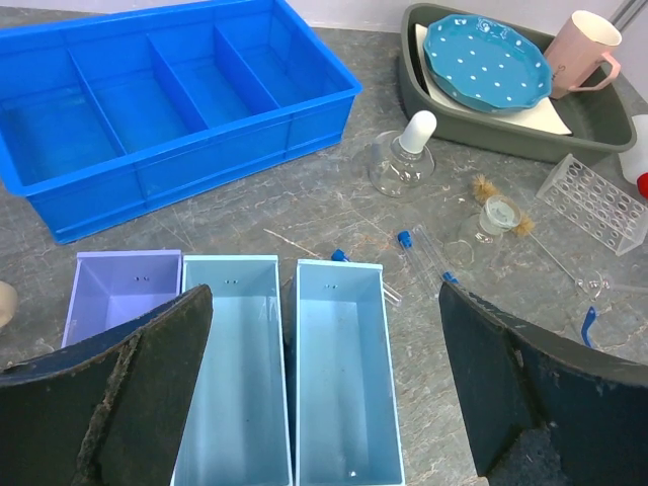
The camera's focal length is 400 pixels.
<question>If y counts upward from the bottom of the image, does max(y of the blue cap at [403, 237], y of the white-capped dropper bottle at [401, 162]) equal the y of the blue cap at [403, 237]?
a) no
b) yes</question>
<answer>a)</answer>
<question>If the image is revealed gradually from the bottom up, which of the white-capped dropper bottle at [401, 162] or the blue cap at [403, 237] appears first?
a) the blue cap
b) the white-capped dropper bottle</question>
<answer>a)</answer>
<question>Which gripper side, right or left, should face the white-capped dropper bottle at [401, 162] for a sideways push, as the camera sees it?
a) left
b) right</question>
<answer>b)</answer>
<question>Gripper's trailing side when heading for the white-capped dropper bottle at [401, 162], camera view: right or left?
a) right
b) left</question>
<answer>b)</answer>
